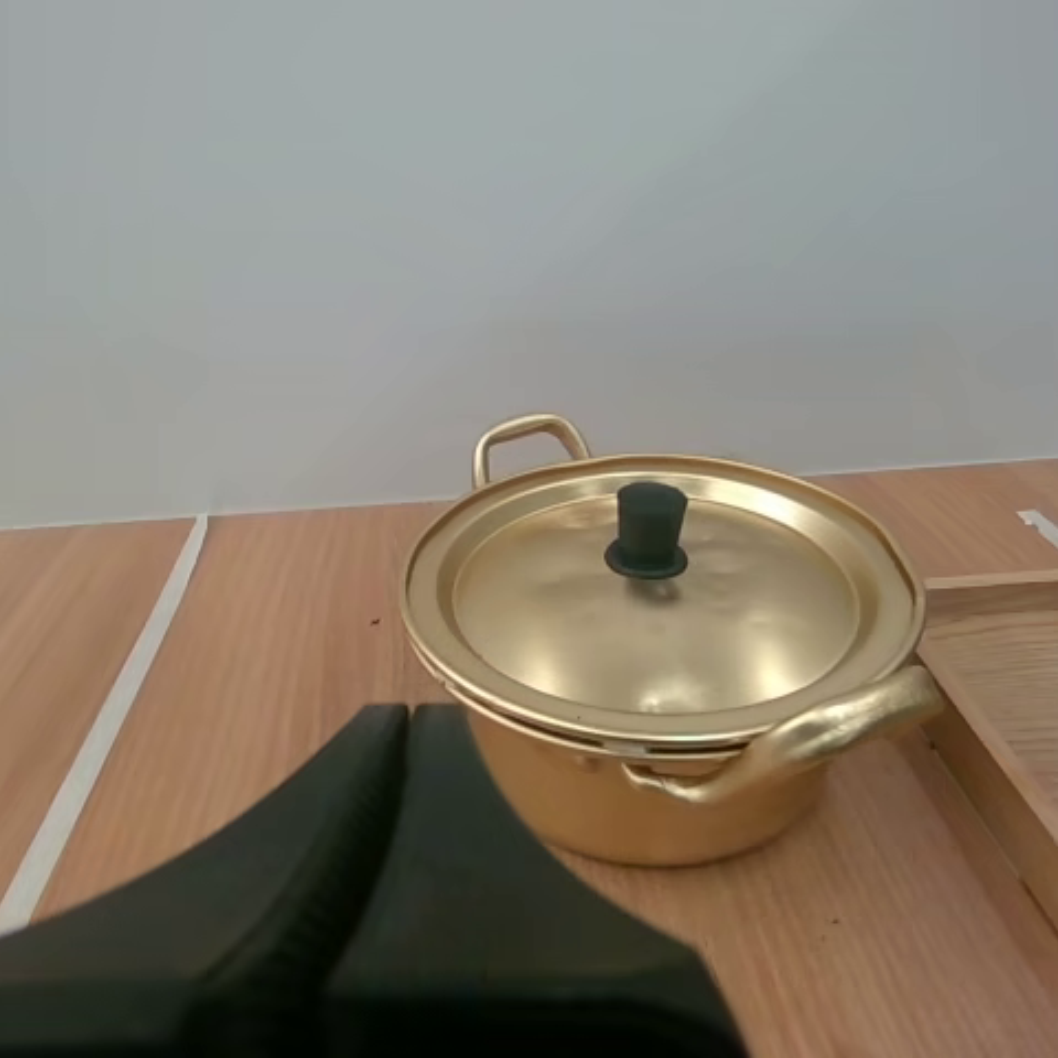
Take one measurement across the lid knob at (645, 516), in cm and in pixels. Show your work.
True size ≈ 3.2 cm
Edges: (645, 481), (645, 578)
Size in the image = 578 − 481 = 97 px
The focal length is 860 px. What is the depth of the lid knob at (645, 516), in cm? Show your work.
Distance = focal length × true size ÷ size in the image = 860 × 3.2 ÷ 97 = 28.4 cm
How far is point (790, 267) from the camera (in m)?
0.446
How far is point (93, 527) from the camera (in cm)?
49.7
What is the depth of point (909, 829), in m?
0.281
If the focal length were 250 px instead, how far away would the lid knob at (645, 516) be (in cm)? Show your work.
Distance = focal length × true size ÷ size in the image = 250 × 3.2 ÷ 97 = 8.2 cm
